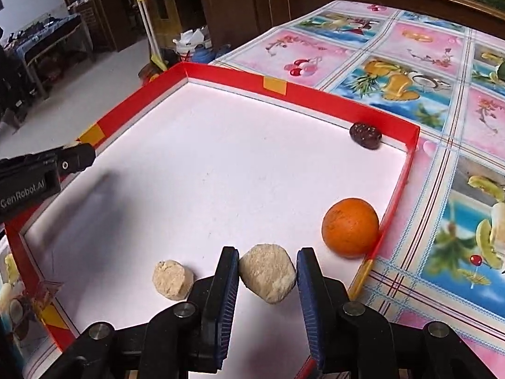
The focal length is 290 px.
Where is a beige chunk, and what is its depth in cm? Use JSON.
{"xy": [266, 267], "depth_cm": 11.6}
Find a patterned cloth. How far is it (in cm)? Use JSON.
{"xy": [475, 253], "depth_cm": 15.0}
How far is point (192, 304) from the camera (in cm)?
7.7
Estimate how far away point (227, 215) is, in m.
0.190
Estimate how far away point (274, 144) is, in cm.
23.1
